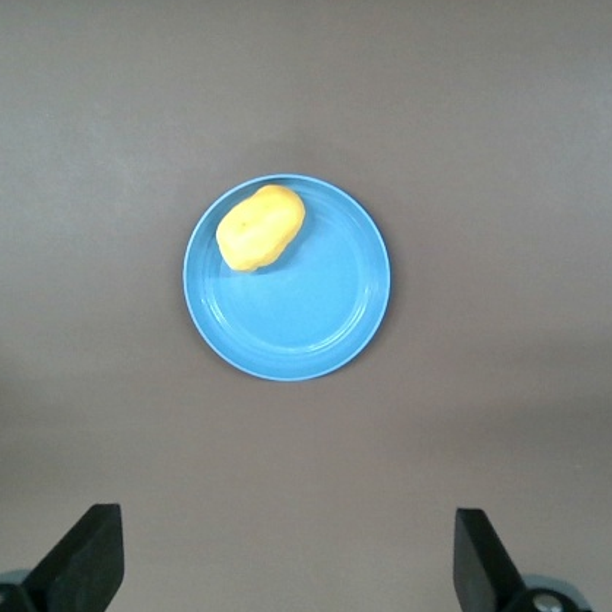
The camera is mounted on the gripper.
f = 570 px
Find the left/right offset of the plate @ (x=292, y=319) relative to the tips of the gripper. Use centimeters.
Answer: It comes to 2.3 cm to the left.
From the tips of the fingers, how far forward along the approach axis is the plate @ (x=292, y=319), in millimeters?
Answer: 405 mm more.
